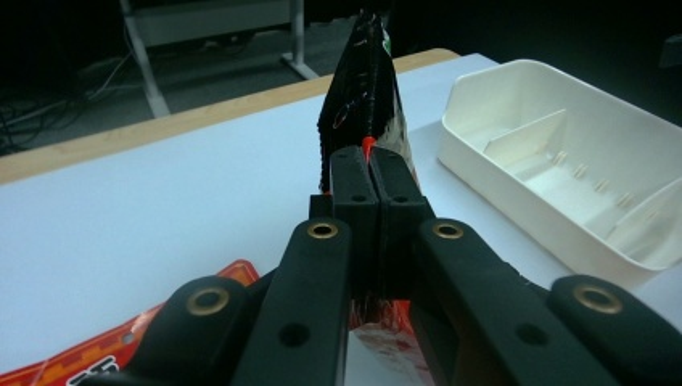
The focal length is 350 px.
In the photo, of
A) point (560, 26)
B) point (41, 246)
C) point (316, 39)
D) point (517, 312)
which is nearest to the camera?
point (517, 312)

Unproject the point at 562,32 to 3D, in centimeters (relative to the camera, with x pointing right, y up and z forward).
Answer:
(61.5, 44.7, 96.3)

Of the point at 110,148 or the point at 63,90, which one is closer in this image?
the point at 110,148

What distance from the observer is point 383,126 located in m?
0.14

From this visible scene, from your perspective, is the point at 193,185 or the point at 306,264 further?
the point at 193,185

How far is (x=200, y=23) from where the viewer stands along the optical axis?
154.6cm

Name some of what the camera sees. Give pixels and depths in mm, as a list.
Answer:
- pouch (364, 89): 138 mm

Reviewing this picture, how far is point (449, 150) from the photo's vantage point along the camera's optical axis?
1.200ft

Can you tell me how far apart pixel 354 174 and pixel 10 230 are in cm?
33.9

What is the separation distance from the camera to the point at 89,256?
27.7cm

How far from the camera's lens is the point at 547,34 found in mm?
1008

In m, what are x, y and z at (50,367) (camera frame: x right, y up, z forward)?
(-0.179, -0.107, 0.214)

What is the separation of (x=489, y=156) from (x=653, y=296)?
17.9 cm

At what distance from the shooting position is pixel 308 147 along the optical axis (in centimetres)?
39.9

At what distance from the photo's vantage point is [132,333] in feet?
0.77

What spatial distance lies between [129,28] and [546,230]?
63.96 inches

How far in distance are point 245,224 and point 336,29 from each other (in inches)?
93.73

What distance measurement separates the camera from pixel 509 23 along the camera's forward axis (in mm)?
1132
